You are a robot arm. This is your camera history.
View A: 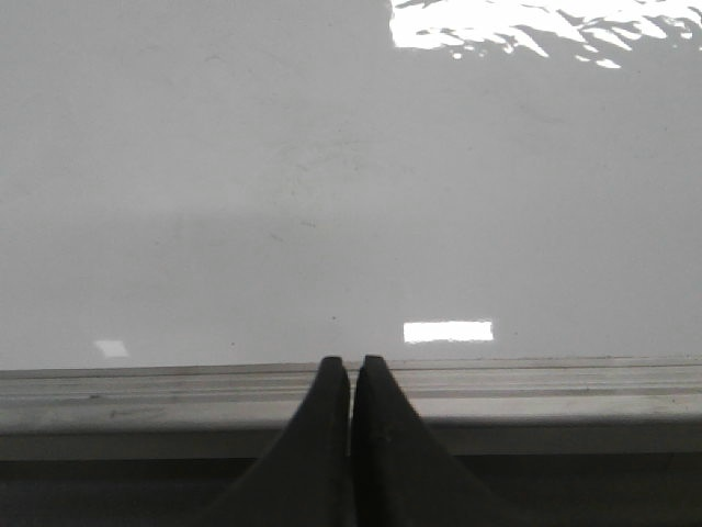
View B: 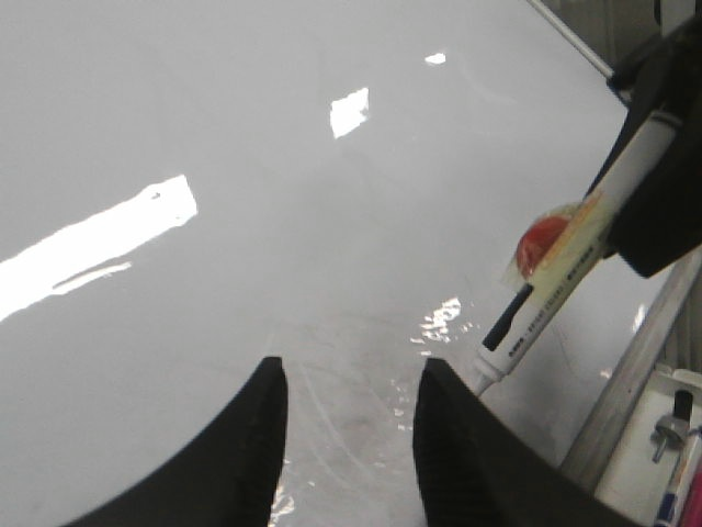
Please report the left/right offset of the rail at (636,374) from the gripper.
Right 19.1 centimeters
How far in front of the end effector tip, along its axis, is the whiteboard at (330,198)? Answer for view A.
About 8.3 centimeters
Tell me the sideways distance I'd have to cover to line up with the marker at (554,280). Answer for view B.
Right 7.5 centimeters
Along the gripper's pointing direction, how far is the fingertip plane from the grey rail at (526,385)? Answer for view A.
About 5.3 centimeters
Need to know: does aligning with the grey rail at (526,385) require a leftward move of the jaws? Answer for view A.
No
